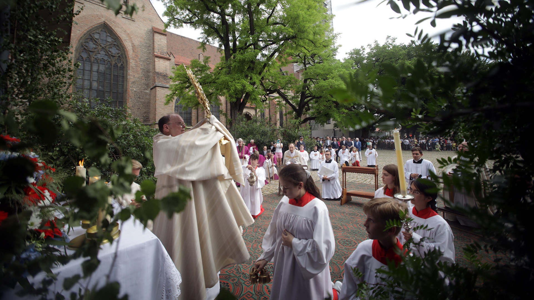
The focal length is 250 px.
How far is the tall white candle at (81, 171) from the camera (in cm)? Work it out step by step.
Edge pixels: (82, 159), (82, 186)
Physical size ≈ 20.2 cm
Size in the image = 186 - 159 = 27 px
Distance = focal length * physical size / size in the image = 250 * 20.2 / 27 = 187.0 cm
